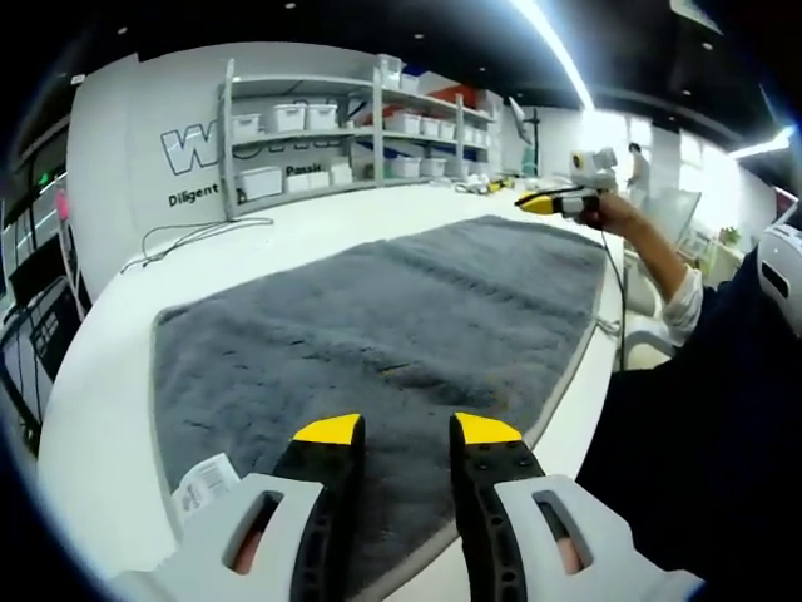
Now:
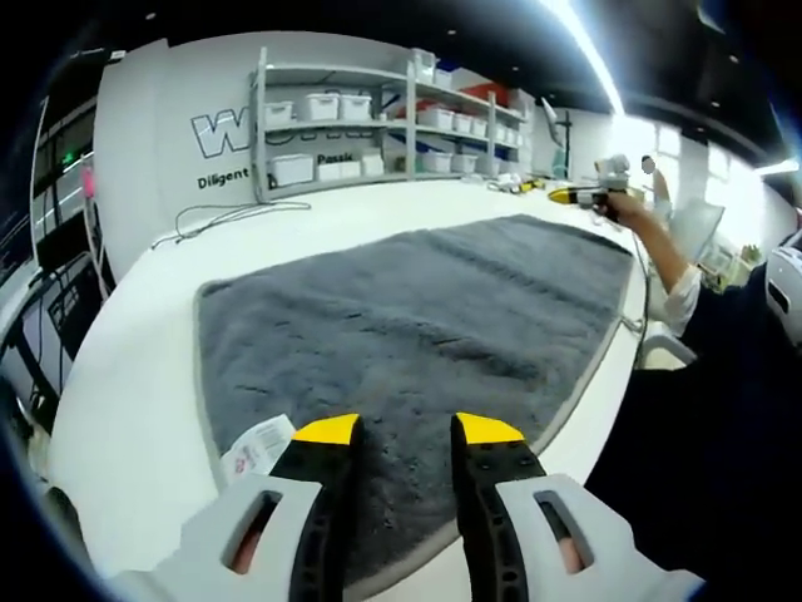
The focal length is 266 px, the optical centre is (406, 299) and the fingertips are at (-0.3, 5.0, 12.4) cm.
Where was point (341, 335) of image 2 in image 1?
[286, 363]
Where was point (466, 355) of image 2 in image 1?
[414, 383]
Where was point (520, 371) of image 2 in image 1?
[476, 399]
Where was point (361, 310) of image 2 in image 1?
[305, 336]
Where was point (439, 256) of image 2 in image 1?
[395, 268]
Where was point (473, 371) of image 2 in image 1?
[420, 401]
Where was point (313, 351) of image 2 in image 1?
[257, 382]
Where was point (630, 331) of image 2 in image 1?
[607, 335]
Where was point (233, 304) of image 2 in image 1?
[189, 330]
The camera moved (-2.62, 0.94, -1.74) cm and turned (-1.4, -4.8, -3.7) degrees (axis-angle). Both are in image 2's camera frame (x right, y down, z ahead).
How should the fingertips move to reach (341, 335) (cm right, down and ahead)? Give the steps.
In image 1: (286, 363)
Lens distortion: too large to triangulate
Depth ~ 20.2 cm
Right of the camera ~ -5.1 cm
Down from the camera ~ 2.8 cm
Offset = (right, down, depth) - fingertips = (-5.1, 2.8, 20.2) - (-0.3, 5.0, 12.4) = (-4.8, -2.2, 7.8) cm
Would closing now pinch that exact spot? no
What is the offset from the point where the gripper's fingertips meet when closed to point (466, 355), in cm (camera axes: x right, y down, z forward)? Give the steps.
In image 1: (414, 383)
Lens distortion: small
Without the rotation = (414, 383) rotated by (1.4, 4.8, 3.7) degrees = (431, 377)
Parallax in x = 431 - 466 = -35 px
Pixels from centre = 431 - 406 = 25 px
Depth = (focal length * move right - pixels from centre * move ahead) / parallax = (266 * (-2.62) - 25 * (-1.74)) / (-35) = (-696.92 - (-43.5)) / (-35) = -653.42 / (-35) = 18.7 cm
Right of the camera ~ 4.4 cm
Down from the camera ~ 4.1 cm
Offset = (right, down, depth) - fingertips = (4.4, 4.1, 18.7) - (-0.3, 5.0, 12.4) = (4.7, -0.9, 6.3) cm
Would closing now pinch that exact spot? no
